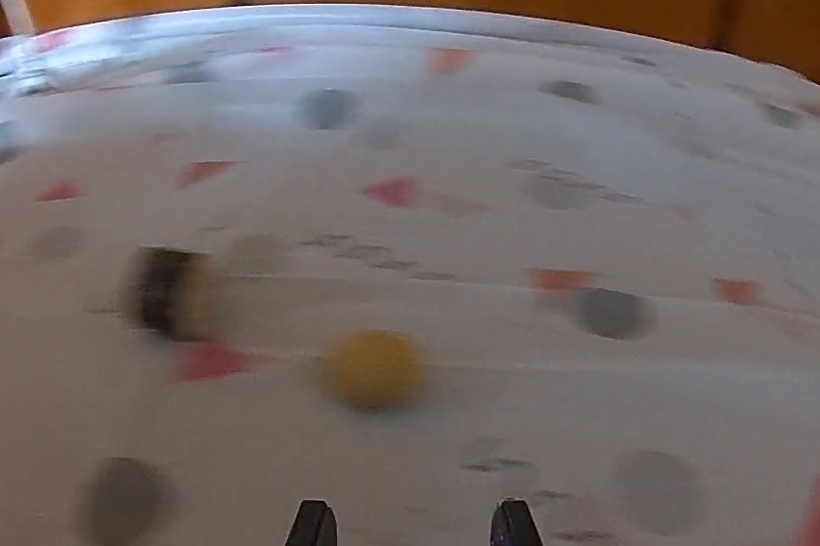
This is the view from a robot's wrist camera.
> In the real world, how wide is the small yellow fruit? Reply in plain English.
About 34 millimetres, judging by the image.
